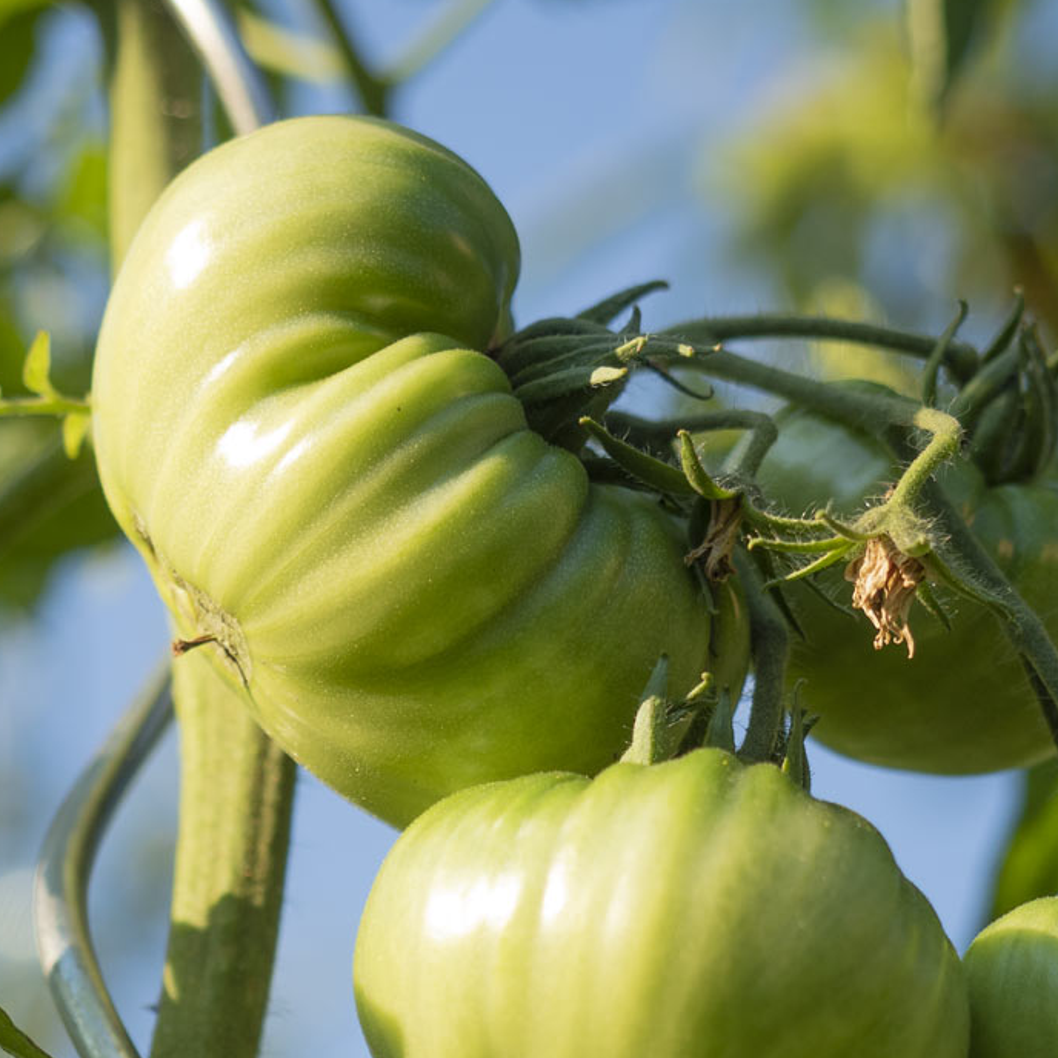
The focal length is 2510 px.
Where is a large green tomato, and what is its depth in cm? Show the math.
Position in the image: (369, 471)
Edges: (197, 166), (543, 768)
Size in the image = sqrt((543 - 197)^2 + (768 - 166)^2) = 694 px
True size ≈ 8.7 cm
Depth = focal length * true size / size in the image = 2510 * 8.7 / 694 = 31.5 cm
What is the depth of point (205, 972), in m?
0.362
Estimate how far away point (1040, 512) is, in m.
0.357
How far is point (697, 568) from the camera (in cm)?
32.5
